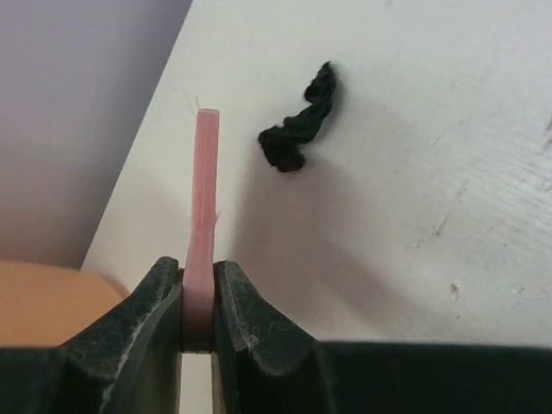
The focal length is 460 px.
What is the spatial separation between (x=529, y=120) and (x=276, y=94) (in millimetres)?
151

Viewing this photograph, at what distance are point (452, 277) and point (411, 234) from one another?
2.7 centimetres

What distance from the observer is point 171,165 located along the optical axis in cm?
38.0

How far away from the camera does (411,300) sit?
0.754 ft

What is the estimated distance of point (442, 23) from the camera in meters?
0.240

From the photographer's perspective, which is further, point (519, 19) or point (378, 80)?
point (378, 80)

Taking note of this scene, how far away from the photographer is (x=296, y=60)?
30.4 centimetres

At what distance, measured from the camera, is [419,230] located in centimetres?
23.3

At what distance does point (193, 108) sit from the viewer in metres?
0.373

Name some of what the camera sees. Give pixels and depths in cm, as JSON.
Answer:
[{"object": "brush", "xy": [203, 168], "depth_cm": 18.9}]

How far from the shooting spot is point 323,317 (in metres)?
0.261

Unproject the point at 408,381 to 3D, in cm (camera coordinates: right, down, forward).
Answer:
(0.9, 1.2, 3.3)

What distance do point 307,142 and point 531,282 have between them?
5.30 inches

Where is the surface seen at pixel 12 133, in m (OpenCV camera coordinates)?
(-0.241, -0.068, 0.392)

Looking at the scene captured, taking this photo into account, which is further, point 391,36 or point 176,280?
point 391,36

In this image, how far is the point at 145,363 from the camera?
0.063 meters

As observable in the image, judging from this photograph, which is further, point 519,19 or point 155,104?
point 155,104

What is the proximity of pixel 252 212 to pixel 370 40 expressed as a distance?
125mm
